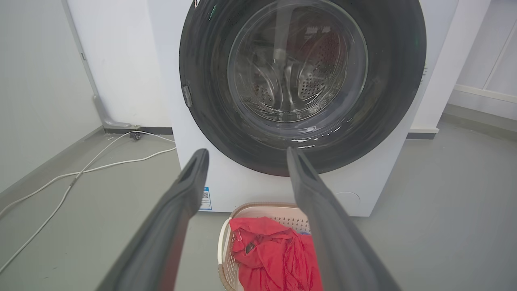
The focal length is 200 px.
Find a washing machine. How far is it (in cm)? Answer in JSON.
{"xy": [299, 74], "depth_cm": 47.9}
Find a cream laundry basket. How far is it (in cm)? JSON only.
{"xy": [284, 212], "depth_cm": 55.9}
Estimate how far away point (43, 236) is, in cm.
62.0
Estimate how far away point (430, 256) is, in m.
0.563
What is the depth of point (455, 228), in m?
0.638
